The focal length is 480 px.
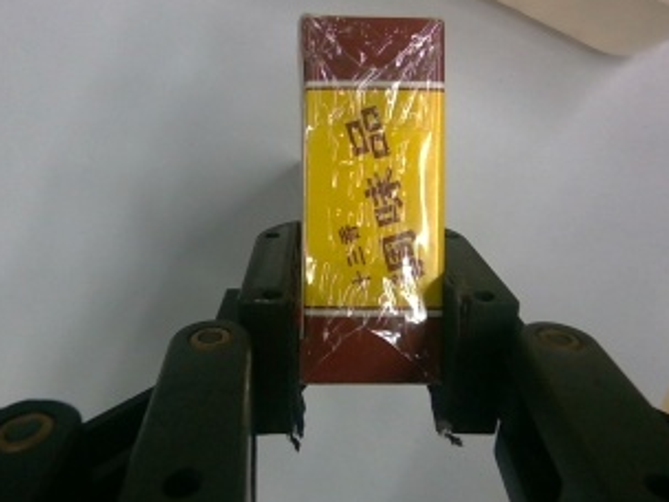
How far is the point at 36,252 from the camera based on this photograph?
0.19 m

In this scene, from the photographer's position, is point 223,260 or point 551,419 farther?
point 223,260

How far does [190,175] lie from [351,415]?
0.12m

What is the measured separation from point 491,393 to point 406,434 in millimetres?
132

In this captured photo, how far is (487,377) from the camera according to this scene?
7.7 cm

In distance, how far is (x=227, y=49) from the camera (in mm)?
197

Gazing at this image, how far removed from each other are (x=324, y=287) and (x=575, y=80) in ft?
0.57

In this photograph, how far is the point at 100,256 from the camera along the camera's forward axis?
0.637 feet

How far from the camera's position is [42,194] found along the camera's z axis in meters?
0.19

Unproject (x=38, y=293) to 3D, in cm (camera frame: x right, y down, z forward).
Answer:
(-12.4, 1.8, 19.3)

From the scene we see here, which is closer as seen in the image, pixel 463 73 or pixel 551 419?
pixel 551 419

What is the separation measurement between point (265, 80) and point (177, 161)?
50 mm

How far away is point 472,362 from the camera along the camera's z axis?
7.6cm

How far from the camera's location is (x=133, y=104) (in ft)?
0.64

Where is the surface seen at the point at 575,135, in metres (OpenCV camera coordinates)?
(0.100, -0.048, 0.203)

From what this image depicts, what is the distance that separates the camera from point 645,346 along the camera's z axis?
0.20 metres

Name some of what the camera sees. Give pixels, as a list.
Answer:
- small box (373, 192)

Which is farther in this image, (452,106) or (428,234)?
(452,106)
